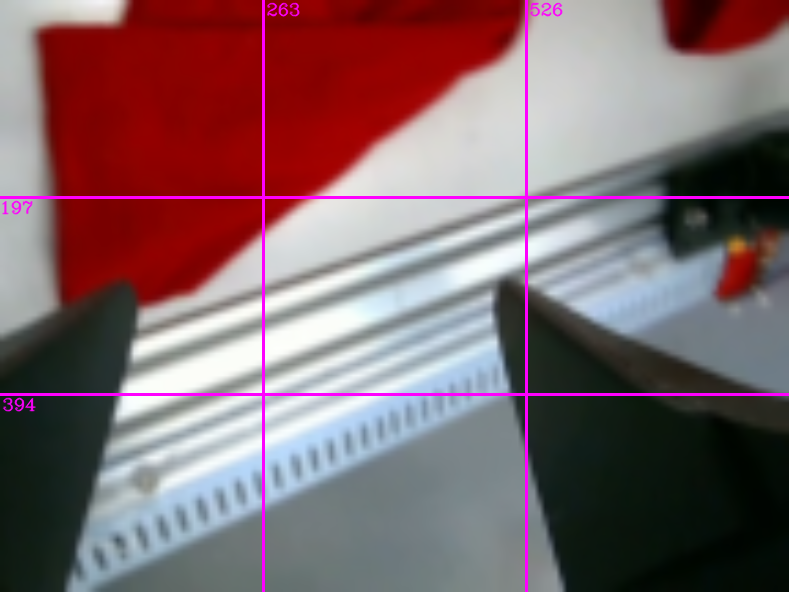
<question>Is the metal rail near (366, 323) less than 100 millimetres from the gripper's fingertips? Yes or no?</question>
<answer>No</answer>
